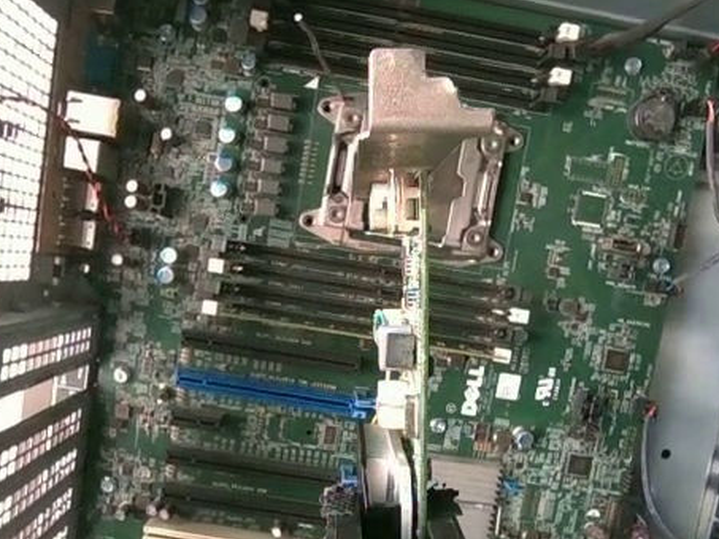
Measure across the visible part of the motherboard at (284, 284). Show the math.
Actual size ≈ 29.9 cm
Opposite edges: (71, 251), (658, 342)
Size in pixels = sqrt((658 - 71)^2 + (342 - 251)^2) = 594 px
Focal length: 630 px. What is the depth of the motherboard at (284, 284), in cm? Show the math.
Distance = focal length * actual size / size in pixels = 630 * 29.9 / 594 = 31.7 cm
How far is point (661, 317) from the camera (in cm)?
32.2
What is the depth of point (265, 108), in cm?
30.5
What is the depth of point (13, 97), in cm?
21.9
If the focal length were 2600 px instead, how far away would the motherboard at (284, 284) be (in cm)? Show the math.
Distance = focal length * actual size / size in pixels = 2600 * 29.9 / 594 = 130.9 cm
